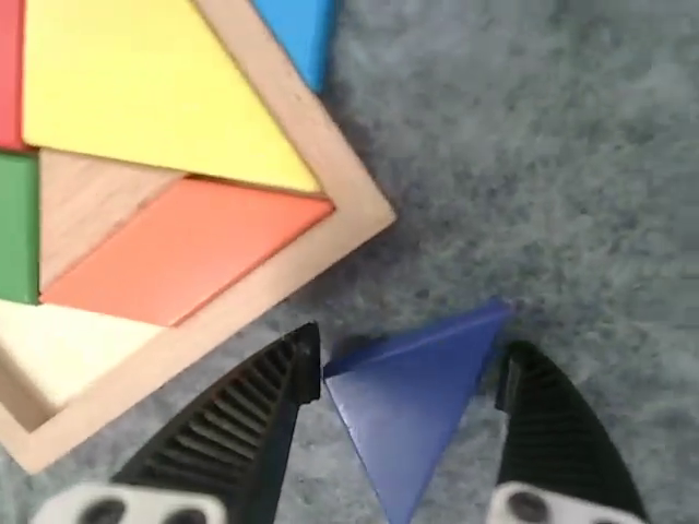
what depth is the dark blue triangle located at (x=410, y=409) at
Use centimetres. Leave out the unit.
11.7
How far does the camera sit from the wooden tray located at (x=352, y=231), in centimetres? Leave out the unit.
10.7
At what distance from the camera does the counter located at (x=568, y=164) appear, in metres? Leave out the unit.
0.107
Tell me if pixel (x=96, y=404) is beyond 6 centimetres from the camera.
Yes
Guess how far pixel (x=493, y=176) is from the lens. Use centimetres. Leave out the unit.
10.9
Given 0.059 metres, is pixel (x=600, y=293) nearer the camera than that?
No
